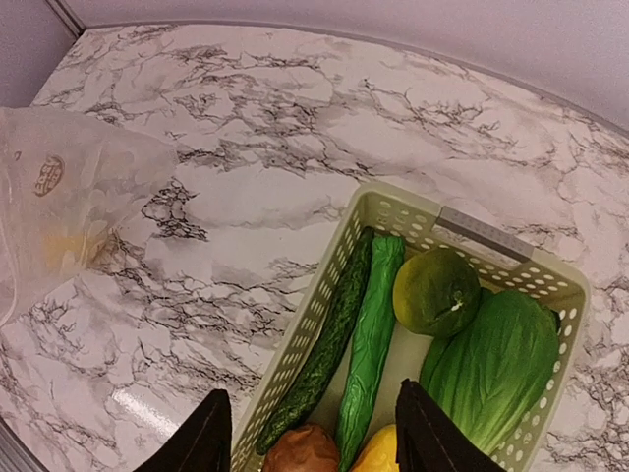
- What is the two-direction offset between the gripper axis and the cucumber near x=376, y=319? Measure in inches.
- It's 2.2 in right and 3.6 in down in the gripper's frame.
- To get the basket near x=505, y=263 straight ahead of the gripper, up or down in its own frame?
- To aim directly at the basket near x=505, y=263, the end effector must shift, in its own frame, down.
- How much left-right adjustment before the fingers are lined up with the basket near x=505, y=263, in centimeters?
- For the basket near x=505, y=263: 15.9 cm right.
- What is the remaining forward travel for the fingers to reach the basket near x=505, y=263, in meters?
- It's 0.142 m.
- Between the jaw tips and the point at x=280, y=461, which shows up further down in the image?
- The point at x=280, y=461 is further down in the image.
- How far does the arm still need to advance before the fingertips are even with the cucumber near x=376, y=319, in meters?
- Close to 0.146 m.
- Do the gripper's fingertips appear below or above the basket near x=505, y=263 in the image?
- The gripper's fingertips appear below the basket near x=505, y=263 in the image.
